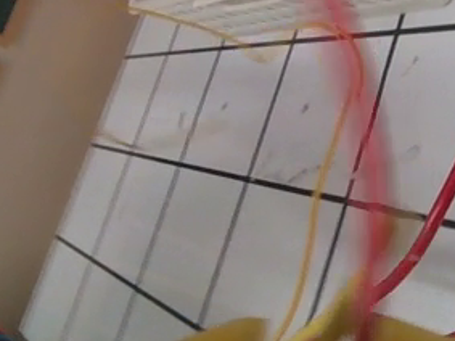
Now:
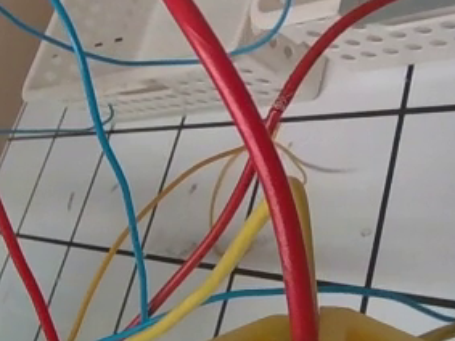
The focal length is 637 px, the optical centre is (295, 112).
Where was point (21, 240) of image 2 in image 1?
[136, 159]
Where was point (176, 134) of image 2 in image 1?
[287, 49]
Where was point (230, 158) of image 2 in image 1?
[346, 77]
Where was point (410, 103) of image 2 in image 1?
out of view
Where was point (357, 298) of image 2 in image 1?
out of view
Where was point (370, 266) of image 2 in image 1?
out of view
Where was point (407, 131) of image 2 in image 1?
out of view
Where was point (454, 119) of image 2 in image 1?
out of view
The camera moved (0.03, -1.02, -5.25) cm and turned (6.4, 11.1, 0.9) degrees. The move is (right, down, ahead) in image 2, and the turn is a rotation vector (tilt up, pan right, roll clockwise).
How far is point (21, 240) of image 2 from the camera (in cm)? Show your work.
Same point in image 1: (136, 159)
Lens distortion: small
Without the rotation = (136, 159) rotated by (-6.4, -11.1, -0.9) degrees = (-6, 241)
Shift in x = -6 - 21 = -27 px
Pixels from centre = -6 - 295 = -301 px
Depth = (focal length · move right - pixels from centre · move ahead) / shift = (637 · 0.03 - (-301) · (-5.25)) / (-27) = (19.11 - 1580.25) / (-27) = -1561.14 / (-27) = 57.8 cm
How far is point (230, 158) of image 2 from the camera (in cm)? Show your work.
Same point in image 1: (346, 77)
Lens distortion: small
Without the rotation = (346, 77) rotated by (-6.4, -11.1, -0.9) degrees = (222, 149)
Shift in y = 149 - 158 = -9 px, too small to triangulate
Depth ≈ 43.2 cm
